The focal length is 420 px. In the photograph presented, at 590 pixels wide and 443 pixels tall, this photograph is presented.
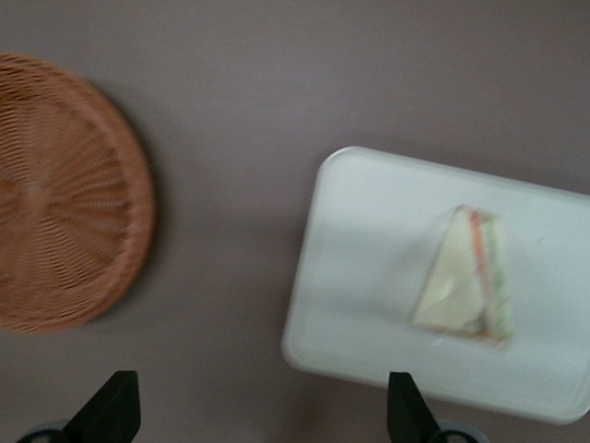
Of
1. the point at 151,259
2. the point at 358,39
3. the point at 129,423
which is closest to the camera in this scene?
the point at 129,423

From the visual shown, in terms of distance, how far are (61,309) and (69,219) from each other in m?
0.103

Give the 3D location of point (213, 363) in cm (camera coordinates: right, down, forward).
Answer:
(-10.1, 17.6, 51.6)

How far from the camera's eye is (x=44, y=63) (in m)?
0.425

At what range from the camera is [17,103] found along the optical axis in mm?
472

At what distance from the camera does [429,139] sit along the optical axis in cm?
46.3

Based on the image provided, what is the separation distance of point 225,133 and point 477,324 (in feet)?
1.195

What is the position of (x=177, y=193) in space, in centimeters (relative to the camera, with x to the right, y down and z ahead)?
(-13.4, -3.1, 48.7)

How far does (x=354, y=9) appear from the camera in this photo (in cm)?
44.9

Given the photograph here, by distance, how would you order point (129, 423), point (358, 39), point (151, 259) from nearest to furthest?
point (129, 423) < point (358, 39) < point (151, 259)

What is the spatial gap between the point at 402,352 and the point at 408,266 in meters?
0.106

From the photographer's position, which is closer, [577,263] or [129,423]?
[129,423]

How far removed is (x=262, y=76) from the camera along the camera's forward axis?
0.464m

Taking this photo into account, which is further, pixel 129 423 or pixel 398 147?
pixel 398 147

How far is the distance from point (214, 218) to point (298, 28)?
0.736ft

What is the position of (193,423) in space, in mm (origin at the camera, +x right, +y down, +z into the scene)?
(-130, 260, 530)

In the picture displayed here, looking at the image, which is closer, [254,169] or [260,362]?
[254,169]

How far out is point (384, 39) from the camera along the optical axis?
1.481 ft

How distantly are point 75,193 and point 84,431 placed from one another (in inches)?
17.01

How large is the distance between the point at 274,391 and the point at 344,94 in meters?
0.361

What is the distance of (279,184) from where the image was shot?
479mm

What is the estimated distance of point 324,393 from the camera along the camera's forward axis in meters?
0.514

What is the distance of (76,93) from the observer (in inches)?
16.92
